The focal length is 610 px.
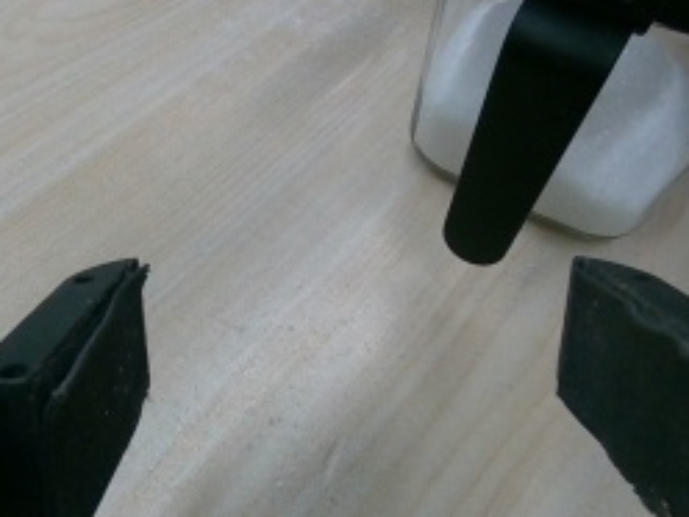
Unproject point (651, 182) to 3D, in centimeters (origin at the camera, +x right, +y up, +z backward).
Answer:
(7.6, 1.9, -15.4)

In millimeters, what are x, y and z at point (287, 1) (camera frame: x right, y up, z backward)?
(-22, 97, -225)

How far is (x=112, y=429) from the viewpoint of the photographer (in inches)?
3.20

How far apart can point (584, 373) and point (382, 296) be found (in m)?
0.067

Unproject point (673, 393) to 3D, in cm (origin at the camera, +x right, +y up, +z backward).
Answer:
(4.1, -1.7, -7.8)

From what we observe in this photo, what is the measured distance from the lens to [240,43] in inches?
8.24

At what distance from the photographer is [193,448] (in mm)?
131

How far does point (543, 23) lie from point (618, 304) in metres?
0.051

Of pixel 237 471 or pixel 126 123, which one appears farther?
pixel 126 123

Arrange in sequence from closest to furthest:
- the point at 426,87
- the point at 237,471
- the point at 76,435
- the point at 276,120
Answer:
the point at 76,435 < the point at 237,471 < the point at 426,87 < the point at 276,120

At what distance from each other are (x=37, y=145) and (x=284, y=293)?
90 mm

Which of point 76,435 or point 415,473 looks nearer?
point 76,435

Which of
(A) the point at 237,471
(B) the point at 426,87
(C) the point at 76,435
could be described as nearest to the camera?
(C) the point at 76,435

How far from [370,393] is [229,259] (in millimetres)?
51

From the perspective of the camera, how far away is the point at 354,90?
200 millimetres

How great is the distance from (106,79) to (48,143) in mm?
32

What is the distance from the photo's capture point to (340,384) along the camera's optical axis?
14.3 centimetres

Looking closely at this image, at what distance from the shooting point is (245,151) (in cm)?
18.1

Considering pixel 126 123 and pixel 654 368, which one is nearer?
pixel 654 368

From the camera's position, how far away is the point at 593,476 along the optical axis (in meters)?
0.137

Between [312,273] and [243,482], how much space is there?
0.055 metres

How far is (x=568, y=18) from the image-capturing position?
0.105 metres

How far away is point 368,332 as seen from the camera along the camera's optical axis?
0.151m
